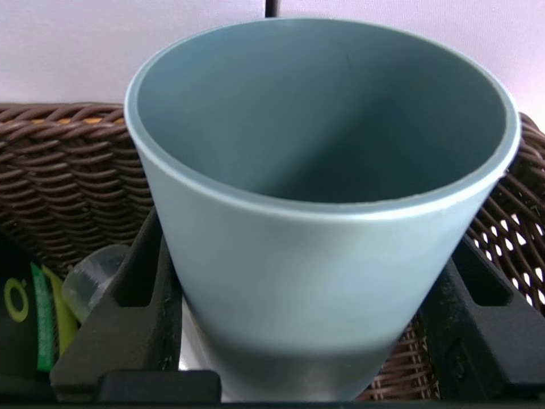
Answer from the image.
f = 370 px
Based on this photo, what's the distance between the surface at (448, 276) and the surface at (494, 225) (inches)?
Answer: approx. 3.7 inches
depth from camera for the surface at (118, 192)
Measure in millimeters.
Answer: approx. 168 millimeters
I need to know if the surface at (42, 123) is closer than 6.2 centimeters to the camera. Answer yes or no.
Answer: no
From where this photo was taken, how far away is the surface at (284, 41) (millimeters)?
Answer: approx. 100 millimeters
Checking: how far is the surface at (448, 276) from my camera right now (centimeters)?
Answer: approx. 9.0 centimeters
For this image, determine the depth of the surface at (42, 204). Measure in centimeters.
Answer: approx. 16.7 centimeters
